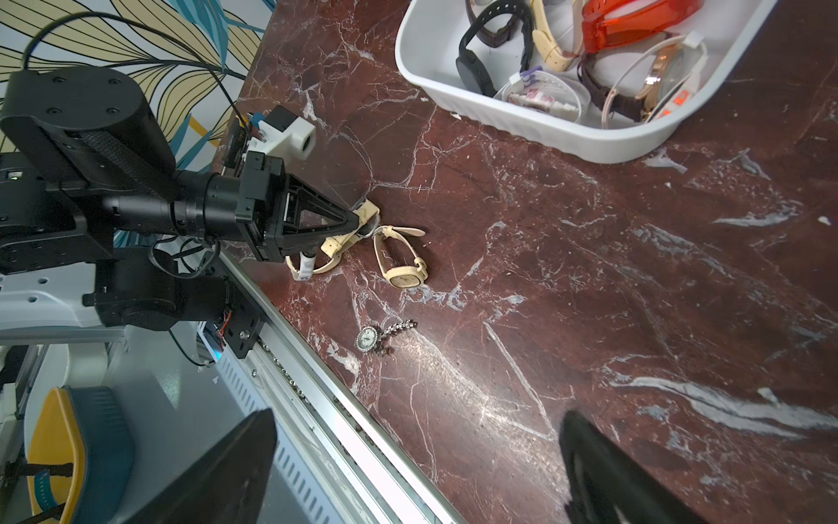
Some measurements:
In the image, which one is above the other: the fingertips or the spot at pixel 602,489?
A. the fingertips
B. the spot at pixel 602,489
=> A. the fingertips
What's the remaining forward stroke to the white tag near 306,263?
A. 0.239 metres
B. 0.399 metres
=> A. 0.239 metres
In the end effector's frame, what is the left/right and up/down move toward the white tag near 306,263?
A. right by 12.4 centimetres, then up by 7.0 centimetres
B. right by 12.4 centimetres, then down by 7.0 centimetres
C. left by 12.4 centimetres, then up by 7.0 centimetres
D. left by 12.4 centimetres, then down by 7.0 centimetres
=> D. left by 12.4 centimetres, then down by 7.0 centimetres
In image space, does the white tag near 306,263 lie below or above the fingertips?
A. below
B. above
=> B. above
